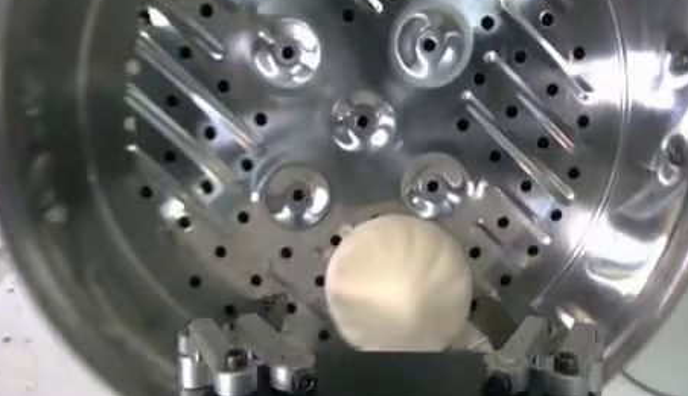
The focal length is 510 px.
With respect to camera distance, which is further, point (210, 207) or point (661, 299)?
point (210, 207)

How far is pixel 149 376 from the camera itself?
230mm

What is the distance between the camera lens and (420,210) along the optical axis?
0.880 ft

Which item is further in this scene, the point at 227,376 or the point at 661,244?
the point at 661,244

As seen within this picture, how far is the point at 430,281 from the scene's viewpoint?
23.4 centimetres

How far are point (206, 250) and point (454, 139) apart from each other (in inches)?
5.71

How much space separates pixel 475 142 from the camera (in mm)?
262

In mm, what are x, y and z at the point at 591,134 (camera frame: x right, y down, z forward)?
(130, -33, 260)

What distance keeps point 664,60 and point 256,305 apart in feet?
0.777

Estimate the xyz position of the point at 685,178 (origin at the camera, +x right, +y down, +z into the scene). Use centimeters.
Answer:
(14.7, -0.8, 21.1)

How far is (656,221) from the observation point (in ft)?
0.738

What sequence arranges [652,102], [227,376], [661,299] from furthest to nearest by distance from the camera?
[652,102], [661,299], [227,376]

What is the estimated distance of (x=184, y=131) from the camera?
260 mm

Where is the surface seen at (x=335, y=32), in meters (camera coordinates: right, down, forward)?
(-0.004, -0.082, 0.249)

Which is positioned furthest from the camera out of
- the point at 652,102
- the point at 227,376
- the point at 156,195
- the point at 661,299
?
the point at 156,195

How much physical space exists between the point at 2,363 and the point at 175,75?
337 mm

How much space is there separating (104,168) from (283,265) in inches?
4.05

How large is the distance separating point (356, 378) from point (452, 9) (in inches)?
7.19

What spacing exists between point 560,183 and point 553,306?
0.217ft

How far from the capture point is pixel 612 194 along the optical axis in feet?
0.848

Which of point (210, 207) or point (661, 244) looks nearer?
point (661, 244)

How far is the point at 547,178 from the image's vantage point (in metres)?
0.267

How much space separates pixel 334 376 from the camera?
0.155m
